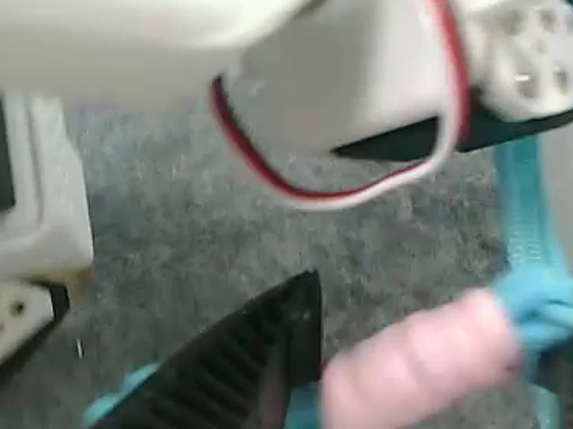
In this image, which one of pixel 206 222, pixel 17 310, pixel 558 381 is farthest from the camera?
pixel 206 222

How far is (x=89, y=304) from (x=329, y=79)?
0.554 feet

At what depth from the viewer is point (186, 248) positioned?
269mm

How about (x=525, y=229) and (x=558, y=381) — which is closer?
(x=558, y=381)

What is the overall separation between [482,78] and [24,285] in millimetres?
190

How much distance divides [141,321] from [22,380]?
0.137ft

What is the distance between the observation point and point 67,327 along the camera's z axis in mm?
260

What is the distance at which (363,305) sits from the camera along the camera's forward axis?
0.889 feet

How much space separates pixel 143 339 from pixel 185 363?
0.16m

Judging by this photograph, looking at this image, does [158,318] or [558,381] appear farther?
[158,318]

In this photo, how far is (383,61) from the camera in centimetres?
11.3

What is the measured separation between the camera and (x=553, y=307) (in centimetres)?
10.8

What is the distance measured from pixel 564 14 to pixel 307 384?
7.9cm

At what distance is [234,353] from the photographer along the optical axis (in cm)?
10.9

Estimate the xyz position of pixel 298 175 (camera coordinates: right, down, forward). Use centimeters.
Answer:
(0.5, -1.5, 28.0)

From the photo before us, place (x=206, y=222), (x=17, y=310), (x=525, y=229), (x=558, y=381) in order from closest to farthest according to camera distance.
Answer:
(x=558, y=381) → (x=525, y=229) → (x=17, y=310) → (x=206, y=222)

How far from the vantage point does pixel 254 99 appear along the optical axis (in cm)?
28.4

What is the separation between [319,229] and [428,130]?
0.512ft

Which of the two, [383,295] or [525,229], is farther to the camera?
[383,295]

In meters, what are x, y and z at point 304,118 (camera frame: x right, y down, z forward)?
(0.003, -0.018, 0.128)

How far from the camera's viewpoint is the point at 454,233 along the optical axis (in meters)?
0.28

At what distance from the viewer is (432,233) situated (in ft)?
0.92

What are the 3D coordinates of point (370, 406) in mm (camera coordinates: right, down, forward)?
(14, 32, 117)
